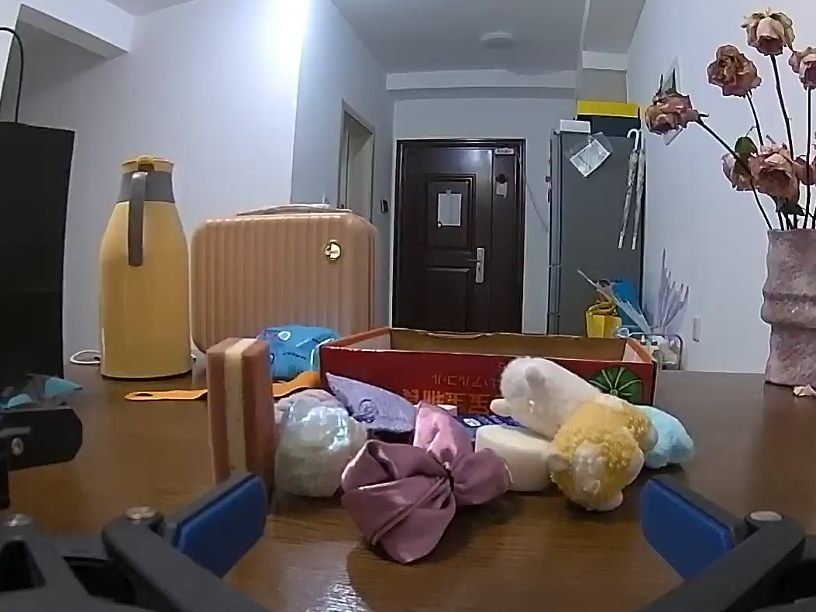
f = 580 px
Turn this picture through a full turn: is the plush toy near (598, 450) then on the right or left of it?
right

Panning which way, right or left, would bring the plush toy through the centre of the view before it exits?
right

